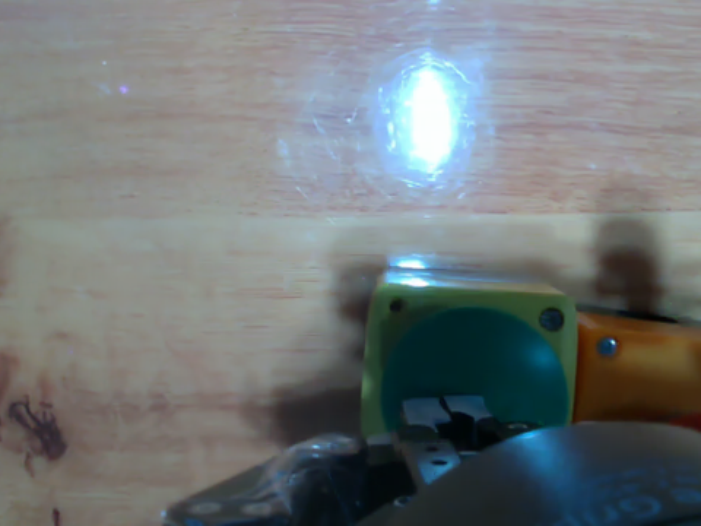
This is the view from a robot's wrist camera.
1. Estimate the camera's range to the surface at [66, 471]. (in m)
About 0.318 m
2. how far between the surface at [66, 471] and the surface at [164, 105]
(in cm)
About 18.2 cm
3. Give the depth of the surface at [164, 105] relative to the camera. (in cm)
About 30.0 cm
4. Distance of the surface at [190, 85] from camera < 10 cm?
No
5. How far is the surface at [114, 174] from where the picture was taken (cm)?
About 30.4 cm
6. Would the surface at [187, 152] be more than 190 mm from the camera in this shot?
Yes
